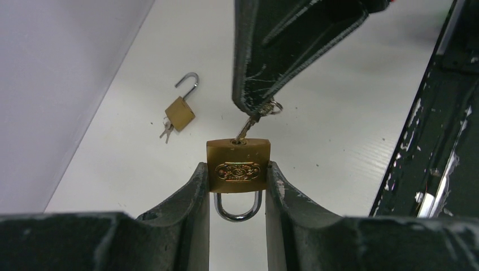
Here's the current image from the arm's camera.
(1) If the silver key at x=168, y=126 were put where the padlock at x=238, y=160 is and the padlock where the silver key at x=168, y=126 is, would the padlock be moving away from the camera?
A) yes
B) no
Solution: A) yes
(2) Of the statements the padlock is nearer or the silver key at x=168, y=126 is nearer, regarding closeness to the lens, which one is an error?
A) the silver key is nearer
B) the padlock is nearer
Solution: A) the silver key is nearer
